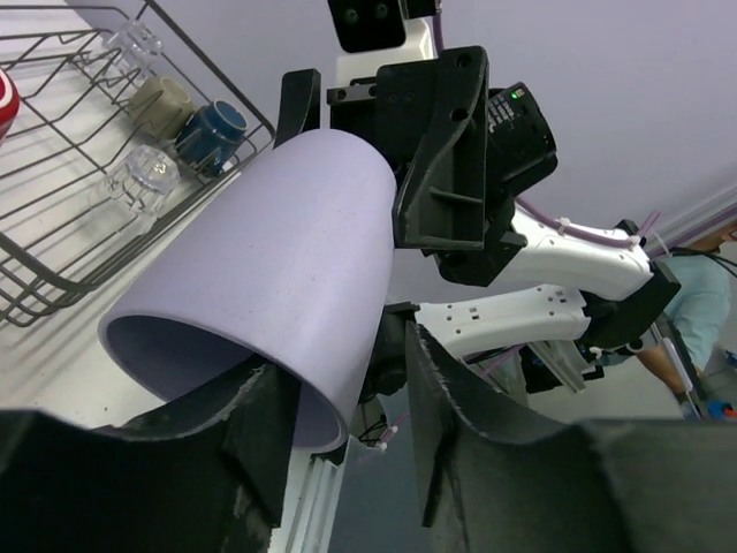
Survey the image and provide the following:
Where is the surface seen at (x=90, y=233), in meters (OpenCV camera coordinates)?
(-0.280, -0.046, 0.437)

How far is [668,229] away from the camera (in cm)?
72.5

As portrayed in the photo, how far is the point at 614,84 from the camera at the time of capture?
62.9 centimetres

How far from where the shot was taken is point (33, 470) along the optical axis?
37mm

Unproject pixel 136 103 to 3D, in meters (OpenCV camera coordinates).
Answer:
(-0.289, -0.214, 0.537)

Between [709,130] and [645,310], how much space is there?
0.370 metres

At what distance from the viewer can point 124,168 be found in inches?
16.11

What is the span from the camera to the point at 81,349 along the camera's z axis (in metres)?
0.375

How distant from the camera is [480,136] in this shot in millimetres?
226

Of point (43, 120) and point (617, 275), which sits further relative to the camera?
point (43, 120)

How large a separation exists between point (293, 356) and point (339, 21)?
21.7 centimetres

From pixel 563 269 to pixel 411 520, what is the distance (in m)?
0.377

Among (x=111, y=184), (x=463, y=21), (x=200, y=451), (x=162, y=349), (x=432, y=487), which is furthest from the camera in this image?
(x=463, y=21)

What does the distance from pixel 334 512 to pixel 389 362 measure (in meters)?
0.173

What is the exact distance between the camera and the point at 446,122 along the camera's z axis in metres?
0.207

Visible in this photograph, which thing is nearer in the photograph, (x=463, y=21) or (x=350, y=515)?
(x=350, y=515)

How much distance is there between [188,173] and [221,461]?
0.593 metres

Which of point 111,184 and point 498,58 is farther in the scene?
point 498,58

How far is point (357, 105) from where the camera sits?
10.17 inches

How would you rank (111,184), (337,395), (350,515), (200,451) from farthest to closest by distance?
(350,515), (111,184), (337,395), (200,451)

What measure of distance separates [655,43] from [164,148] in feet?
2.202

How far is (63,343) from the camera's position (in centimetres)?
36.6

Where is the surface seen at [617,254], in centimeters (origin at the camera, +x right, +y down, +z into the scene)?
(23.8, -2.6, 43.9)
